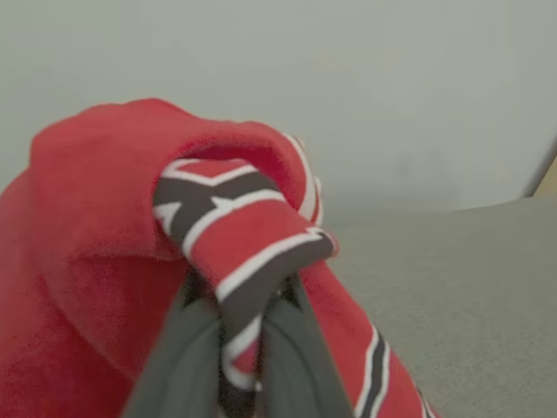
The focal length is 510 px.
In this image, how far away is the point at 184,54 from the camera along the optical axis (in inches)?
19.07

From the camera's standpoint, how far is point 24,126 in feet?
1.444

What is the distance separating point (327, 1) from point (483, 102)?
0.365 m

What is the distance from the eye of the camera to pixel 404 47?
627 millimetres

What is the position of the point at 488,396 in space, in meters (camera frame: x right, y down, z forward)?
(0.106, 0.095, 0.263)

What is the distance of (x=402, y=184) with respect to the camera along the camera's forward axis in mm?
789

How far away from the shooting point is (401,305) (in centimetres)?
32.4

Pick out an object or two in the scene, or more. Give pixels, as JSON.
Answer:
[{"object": "clothing", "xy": [84, 272]}]

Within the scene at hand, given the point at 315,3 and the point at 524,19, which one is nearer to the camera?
the point at 315,3

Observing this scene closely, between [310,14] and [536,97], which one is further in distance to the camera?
[536,97]

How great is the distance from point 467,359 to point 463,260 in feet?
0.400

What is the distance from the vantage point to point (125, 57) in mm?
455

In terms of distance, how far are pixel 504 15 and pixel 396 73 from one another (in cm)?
18.6

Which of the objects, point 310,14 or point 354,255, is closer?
point 354,255

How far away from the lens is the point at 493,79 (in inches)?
29.96

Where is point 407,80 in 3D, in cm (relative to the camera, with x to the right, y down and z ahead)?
(16.8, -16.8, 66.7)

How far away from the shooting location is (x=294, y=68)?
560mm

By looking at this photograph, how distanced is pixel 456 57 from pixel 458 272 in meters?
0.419
